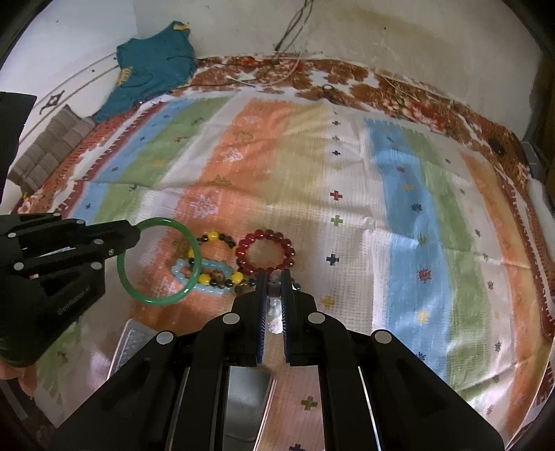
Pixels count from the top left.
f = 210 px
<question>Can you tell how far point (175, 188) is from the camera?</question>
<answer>0.309 m</answer>
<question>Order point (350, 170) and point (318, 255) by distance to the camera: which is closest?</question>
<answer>Point (318, 255)</answer>
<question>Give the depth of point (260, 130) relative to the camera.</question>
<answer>0.424 m</answer>
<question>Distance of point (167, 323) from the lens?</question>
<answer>0.209 m</answer>
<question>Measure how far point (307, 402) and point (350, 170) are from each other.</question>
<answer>0.352 m</answer>
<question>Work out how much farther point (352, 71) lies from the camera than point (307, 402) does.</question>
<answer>0.457 m</answer>
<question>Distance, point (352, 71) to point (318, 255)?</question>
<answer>0.753 m</answer>
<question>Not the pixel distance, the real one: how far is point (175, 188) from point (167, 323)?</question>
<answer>0.204 m</answer>
